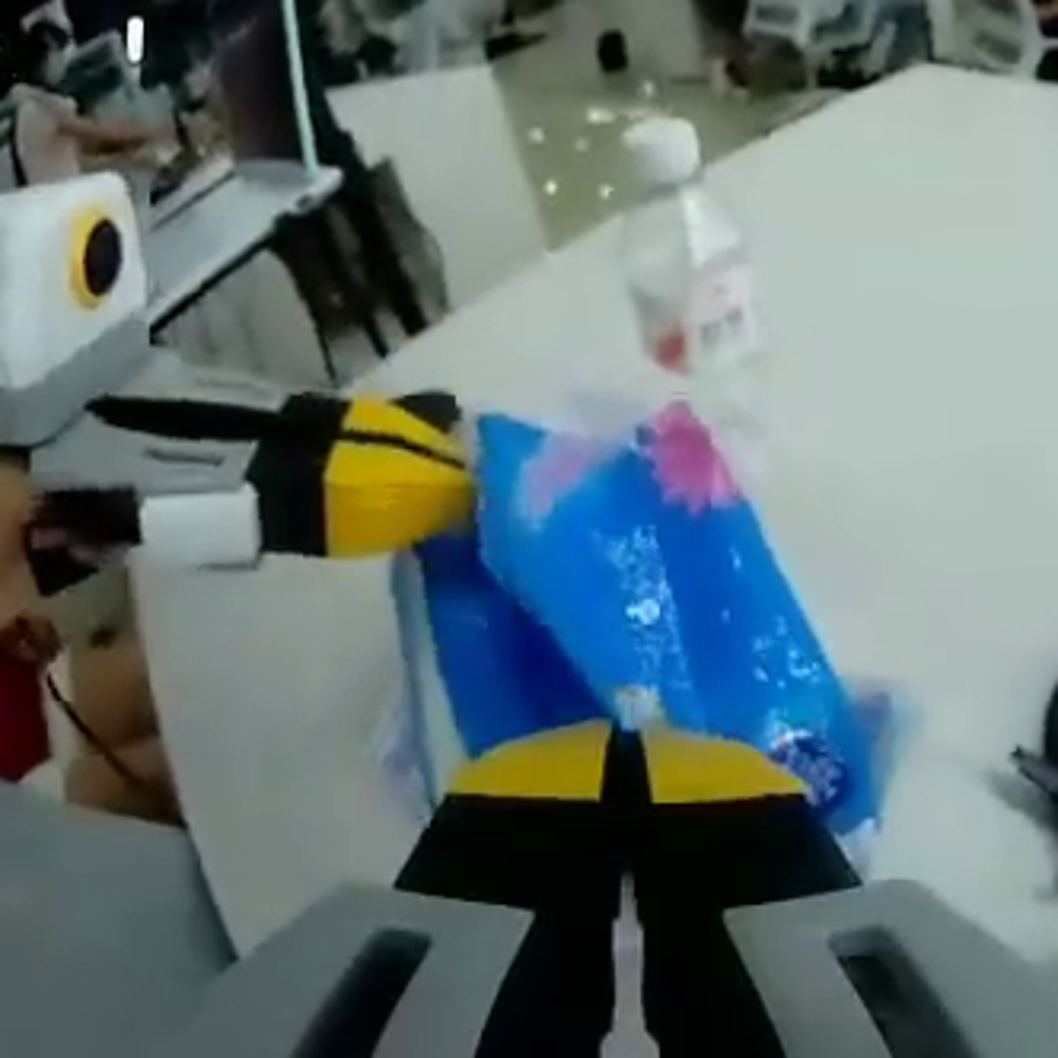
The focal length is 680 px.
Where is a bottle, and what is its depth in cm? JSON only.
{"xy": [689, 278], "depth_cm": 28.9}
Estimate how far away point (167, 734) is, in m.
0.297
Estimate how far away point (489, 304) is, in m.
0.564
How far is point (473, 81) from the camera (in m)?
1.780
